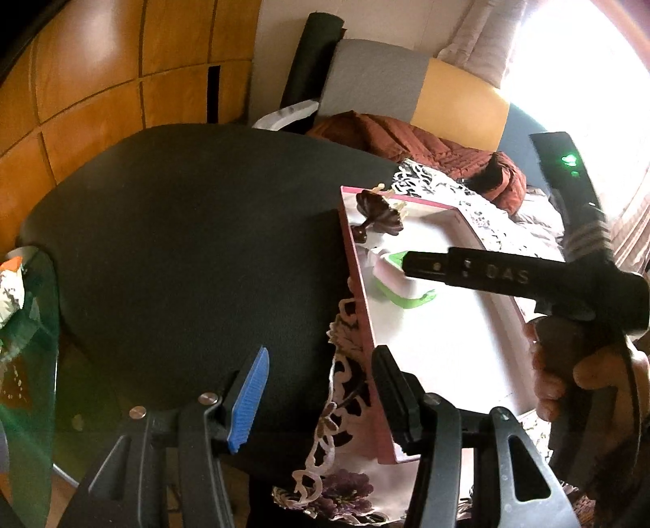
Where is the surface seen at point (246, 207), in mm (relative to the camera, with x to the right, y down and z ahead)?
(-87, -91, 281)

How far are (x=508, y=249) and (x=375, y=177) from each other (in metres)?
0.267

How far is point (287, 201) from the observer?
0.985 ft

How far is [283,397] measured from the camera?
15.9cm

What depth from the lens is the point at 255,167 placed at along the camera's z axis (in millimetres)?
349

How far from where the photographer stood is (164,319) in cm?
17.7

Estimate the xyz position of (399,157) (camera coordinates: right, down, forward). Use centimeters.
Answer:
(21.7, -34.1, 59.1)

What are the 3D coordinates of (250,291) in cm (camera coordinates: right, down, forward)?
(-5.9, 0.6, 20.8)

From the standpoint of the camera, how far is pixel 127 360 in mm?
149

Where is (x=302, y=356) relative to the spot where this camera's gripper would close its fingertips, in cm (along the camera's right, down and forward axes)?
(-1.3, 1.9, 4.9)

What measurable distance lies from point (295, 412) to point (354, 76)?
106.5 cm

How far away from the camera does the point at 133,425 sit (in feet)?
0.178

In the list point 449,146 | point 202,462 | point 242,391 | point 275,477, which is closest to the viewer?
point 202,462

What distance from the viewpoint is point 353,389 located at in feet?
0.554

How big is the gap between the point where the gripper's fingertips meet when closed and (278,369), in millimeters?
56

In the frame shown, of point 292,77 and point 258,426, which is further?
point 292,77

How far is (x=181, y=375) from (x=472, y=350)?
0.253 metres

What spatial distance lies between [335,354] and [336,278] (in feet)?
0.263

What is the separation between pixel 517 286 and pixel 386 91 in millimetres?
981

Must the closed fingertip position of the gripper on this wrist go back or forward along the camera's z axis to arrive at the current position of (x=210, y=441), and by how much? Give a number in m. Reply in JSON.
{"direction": "back", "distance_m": 0.075}

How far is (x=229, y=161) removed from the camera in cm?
35.4

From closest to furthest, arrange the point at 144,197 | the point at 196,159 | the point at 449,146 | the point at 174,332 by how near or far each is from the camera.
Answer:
1. the point at 174,332
2. the point at 144,197
3. the point at 196,159
4. the point at 449,146

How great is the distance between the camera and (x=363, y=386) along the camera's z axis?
17.1 centimetres

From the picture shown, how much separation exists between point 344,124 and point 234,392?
861 mm

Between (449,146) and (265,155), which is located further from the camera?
(449,146)

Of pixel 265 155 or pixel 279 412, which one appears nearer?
pixel 279 412

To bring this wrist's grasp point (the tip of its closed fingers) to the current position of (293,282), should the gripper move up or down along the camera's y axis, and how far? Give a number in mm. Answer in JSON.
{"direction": "up", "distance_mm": 36}
